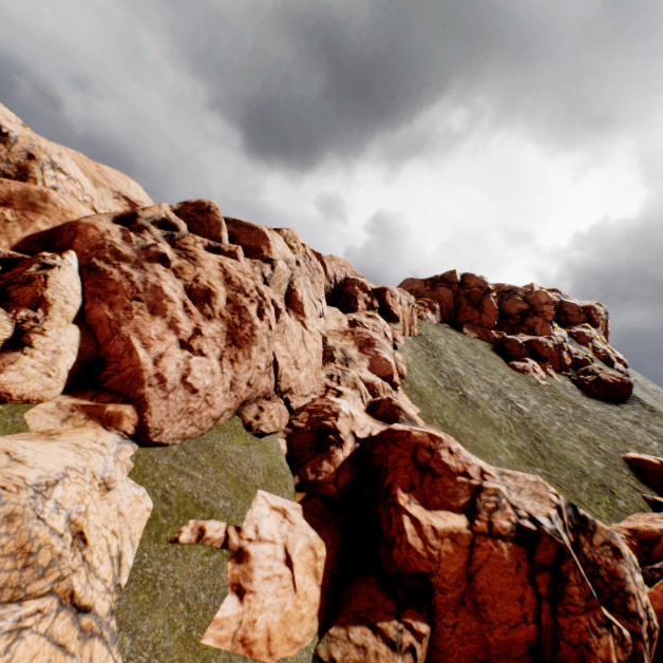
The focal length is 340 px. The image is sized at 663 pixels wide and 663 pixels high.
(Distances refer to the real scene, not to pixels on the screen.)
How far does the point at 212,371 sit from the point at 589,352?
78.6 meters

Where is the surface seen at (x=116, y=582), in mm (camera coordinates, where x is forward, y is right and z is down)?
(6775, -4327, 5051)

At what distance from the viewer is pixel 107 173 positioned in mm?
76272

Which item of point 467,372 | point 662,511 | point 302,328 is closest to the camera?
point 302,328

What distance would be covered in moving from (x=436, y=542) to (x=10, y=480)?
10.3m

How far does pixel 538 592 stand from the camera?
9869 millimetres

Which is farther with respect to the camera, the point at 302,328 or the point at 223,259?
the point at 302,328

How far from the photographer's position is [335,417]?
46.0 ft

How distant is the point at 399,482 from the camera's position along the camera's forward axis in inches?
453

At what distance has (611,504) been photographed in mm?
27338

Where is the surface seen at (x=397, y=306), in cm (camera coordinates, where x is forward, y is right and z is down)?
(4182, 816, -306)

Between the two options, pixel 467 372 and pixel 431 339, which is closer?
pixel 467 372

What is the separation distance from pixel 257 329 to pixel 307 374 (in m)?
6.05

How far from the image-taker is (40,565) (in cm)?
496

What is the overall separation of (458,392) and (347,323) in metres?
14.2

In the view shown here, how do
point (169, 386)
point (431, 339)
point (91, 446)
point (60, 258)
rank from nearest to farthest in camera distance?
1. point (91, 446)
2. point (169, 386)
3. point (60, 258)
4. point (431, 339)

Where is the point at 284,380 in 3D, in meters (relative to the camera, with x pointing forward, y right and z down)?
(15.48, -2.15, 2.25)

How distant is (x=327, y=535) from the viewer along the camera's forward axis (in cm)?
1055

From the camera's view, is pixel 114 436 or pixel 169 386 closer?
pixel 114 436

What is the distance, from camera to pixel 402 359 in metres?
33.7

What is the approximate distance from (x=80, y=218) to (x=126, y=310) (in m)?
5.21

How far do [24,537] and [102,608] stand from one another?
2229mm

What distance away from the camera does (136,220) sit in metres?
13.2
